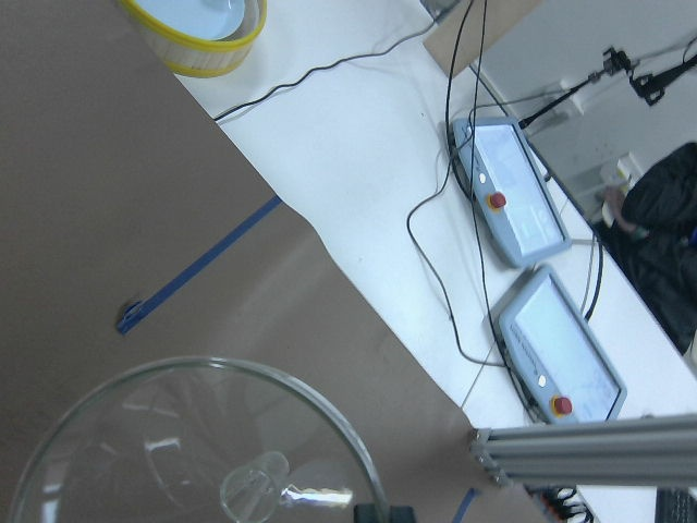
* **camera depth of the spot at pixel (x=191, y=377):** 24.4 cm
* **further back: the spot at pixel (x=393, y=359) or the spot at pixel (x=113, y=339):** the spot at pixel (x=393, y=359)
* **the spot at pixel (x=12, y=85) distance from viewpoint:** 44.4 cm
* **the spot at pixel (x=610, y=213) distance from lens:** 144.0 cm
